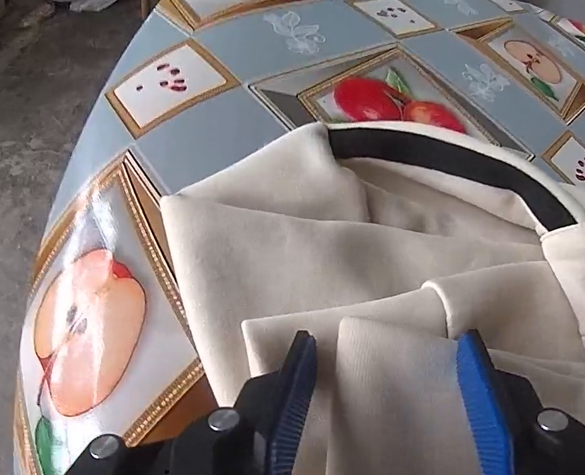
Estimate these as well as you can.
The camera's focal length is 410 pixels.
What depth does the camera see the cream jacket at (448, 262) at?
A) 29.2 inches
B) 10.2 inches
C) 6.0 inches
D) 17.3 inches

C

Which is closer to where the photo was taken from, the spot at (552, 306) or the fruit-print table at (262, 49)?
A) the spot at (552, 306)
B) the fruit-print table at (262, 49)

A

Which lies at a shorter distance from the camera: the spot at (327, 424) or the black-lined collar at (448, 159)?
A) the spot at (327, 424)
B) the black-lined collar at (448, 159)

A

